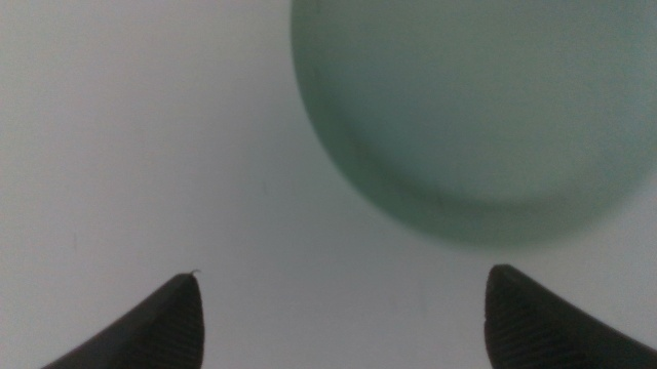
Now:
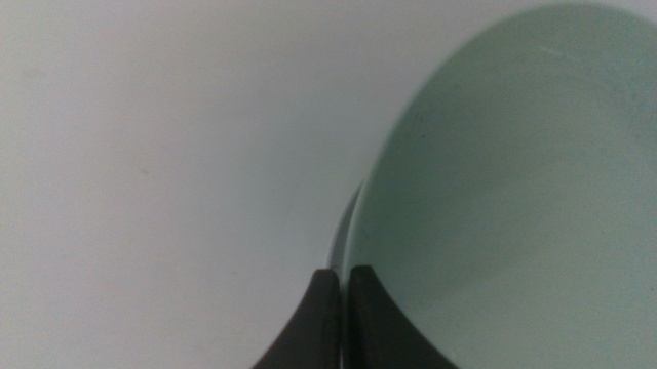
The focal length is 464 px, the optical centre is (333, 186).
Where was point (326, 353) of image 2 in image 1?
on the gripper
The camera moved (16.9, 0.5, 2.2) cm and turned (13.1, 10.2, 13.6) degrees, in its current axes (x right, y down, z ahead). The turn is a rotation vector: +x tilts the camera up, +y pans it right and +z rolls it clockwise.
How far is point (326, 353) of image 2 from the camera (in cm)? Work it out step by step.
Match in image 1: it moves with the camera, so can't triangulate
Estimated depth ≈ 7.8 cm
